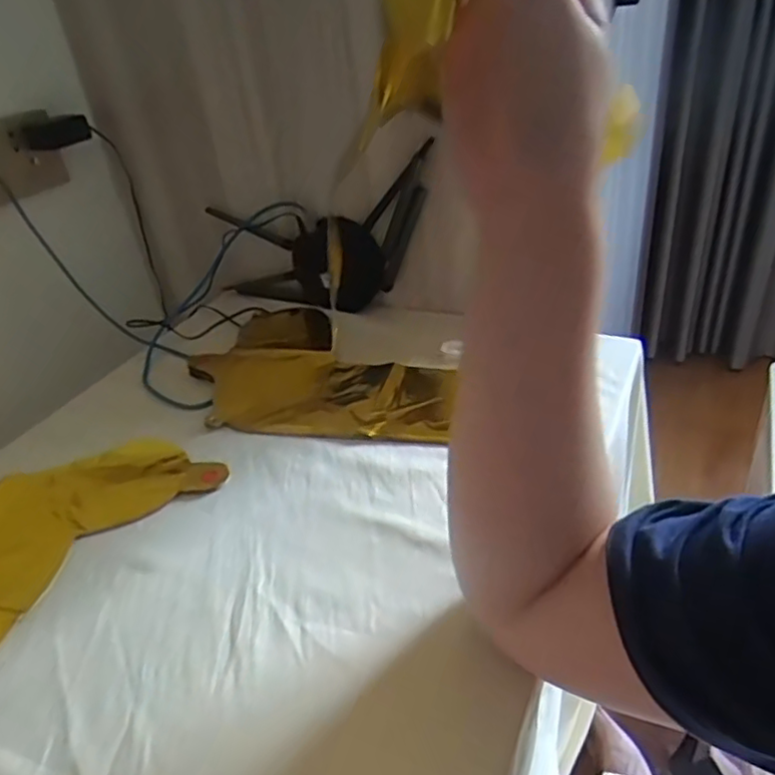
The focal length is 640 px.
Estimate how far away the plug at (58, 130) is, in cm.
79.2
